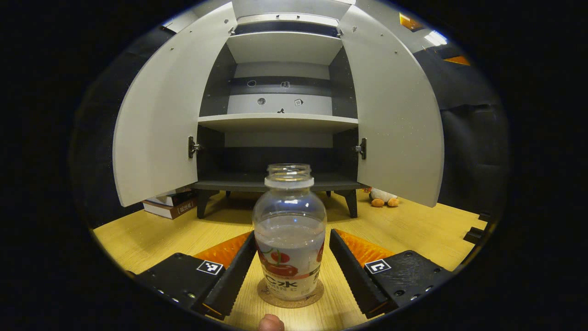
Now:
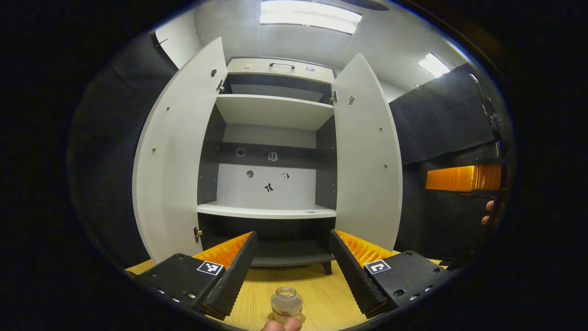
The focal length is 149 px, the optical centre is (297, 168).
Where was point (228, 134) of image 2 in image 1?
[239, 71]
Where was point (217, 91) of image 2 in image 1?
[229, 34]
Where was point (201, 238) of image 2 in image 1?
[198, 155]
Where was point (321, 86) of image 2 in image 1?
[328, 29]
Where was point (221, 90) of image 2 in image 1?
[232, 33]
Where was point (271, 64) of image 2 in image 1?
[277, 15]
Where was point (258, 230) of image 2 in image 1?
[270, 161]
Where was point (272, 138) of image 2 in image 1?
[284, 71]
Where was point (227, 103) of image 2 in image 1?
[237, 42]
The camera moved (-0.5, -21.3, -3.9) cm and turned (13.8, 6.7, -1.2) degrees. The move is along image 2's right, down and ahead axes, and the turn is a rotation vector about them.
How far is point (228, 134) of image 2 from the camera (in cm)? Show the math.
Match in image 1: (239, 71)
Lens distortion: too large to triangulate
Depth by eye ~ 65.3 cm
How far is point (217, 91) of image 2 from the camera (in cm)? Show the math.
Match in image 1: (229, 34)
Lens distortion: too large to triangulate
Depth by eye ~ 41.1 cm
